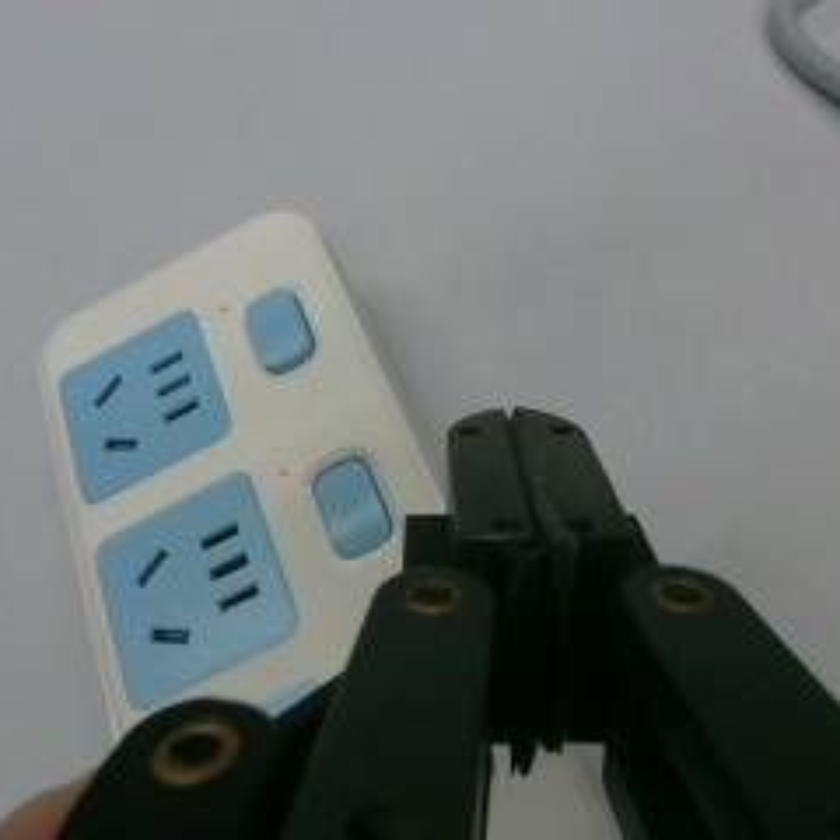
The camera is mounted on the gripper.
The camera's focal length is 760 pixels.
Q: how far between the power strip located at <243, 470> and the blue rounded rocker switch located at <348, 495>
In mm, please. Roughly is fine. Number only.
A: 22
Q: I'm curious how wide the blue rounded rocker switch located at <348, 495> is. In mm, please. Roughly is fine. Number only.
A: 11
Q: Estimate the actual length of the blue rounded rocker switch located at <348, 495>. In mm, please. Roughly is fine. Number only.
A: 17
